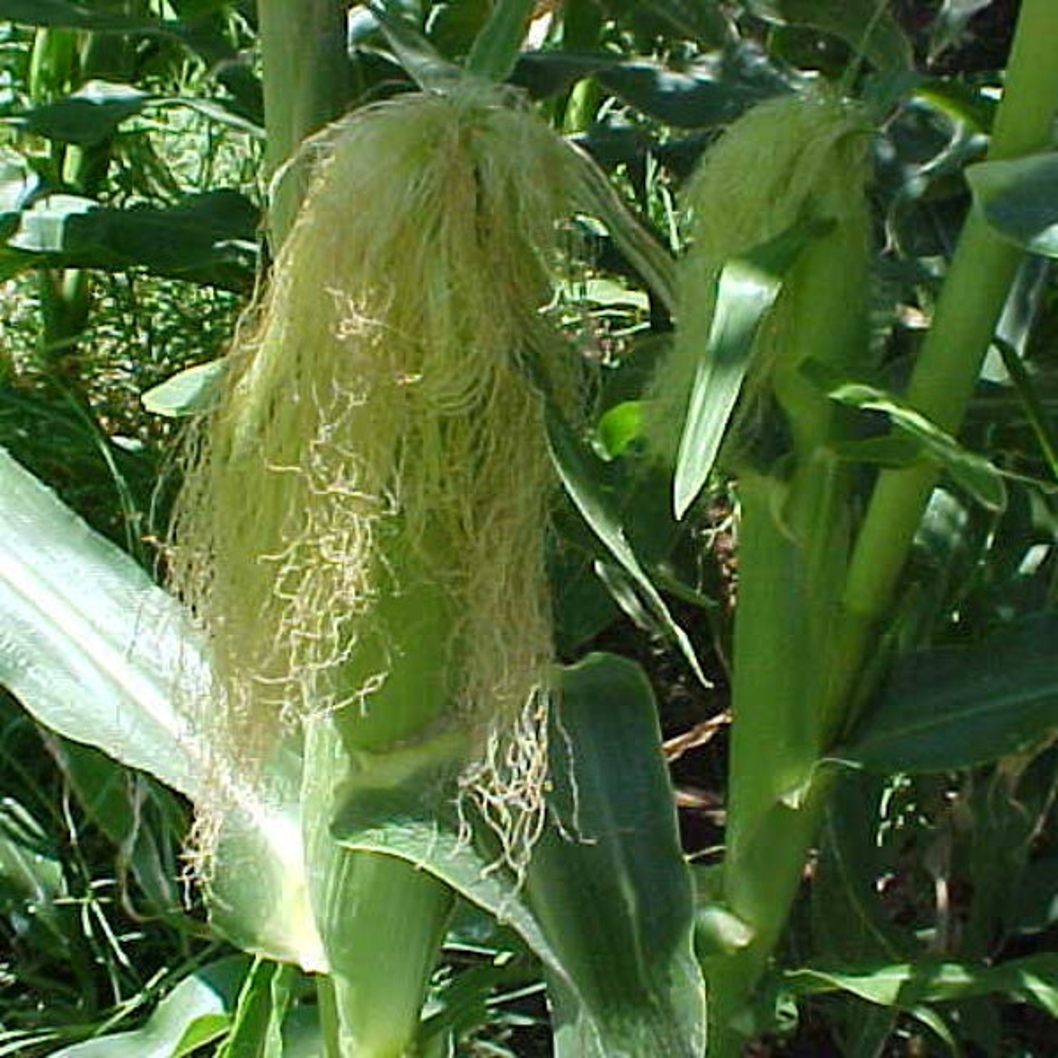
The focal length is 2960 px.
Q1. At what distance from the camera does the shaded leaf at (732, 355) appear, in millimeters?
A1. 900 millimeters.

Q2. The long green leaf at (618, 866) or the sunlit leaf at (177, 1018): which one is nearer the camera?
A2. The long green leaf.

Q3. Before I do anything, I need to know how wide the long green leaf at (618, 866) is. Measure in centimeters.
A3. 5.2 centimeters.

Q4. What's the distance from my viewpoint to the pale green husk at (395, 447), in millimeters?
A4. 916 millimeters.

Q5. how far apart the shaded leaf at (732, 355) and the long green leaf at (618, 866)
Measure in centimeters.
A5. 19.4 centimeters.

